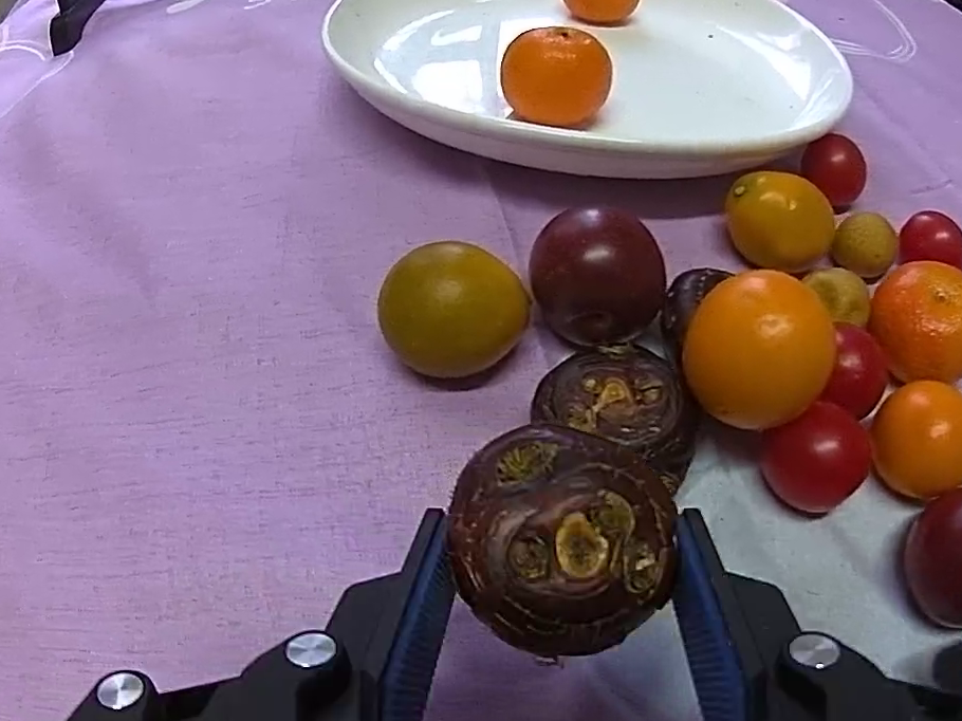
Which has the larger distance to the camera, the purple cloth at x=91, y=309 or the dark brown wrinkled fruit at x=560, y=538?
purple cloth
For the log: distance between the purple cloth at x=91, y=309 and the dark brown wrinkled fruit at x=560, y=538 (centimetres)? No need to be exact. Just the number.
19
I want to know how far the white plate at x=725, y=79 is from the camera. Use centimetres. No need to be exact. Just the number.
31
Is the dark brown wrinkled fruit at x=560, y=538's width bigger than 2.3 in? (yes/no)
No
